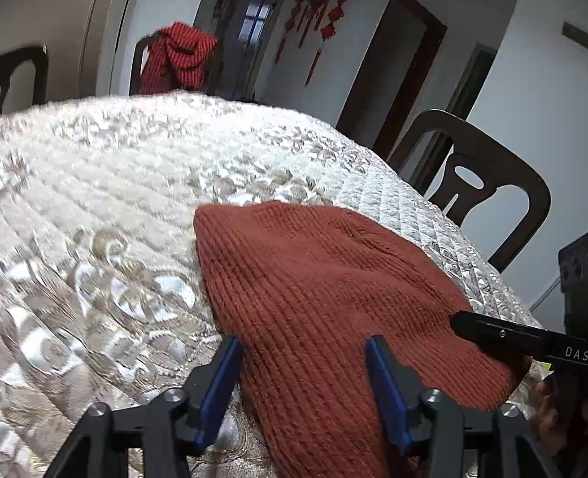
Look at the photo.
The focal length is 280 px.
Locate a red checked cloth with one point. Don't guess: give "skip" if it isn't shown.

(180, 59)

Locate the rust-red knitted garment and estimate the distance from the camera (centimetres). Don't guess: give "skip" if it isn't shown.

(328, 301), 13 cm

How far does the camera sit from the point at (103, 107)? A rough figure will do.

Approximately 39 cm

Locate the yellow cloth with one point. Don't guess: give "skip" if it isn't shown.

skip

